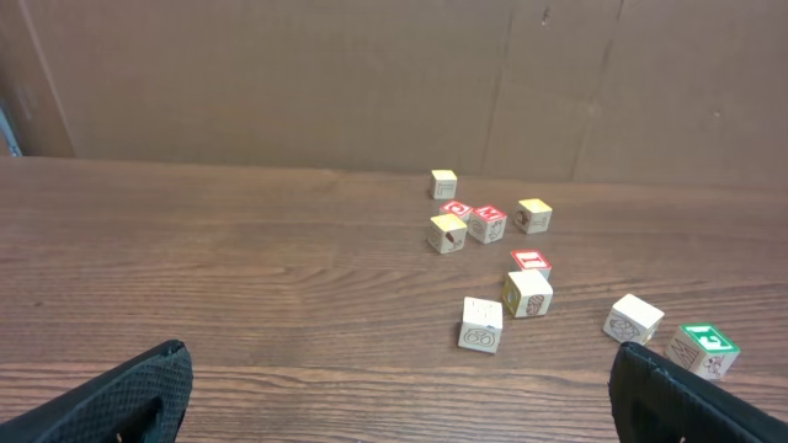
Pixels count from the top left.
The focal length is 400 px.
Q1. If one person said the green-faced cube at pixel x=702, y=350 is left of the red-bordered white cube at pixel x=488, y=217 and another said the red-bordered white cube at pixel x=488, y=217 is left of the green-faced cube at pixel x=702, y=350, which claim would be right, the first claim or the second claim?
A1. the second claim

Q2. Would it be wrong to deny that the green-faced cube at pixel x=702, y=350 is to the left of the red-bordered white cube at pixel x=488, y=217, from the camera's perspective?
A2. no

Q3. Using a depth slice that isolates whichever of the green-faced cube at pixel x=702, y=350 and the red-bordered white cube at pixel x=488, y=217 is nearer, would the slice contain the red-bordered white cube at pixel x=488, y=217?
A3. no

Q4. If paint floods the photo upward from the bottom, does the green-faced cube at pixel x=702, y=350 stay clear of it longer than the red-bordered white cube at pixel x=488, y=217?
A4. no

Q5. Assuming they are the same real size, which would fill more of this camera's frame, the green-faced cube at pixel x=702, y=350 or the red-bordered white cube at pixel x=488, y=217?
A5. the green-faced cube

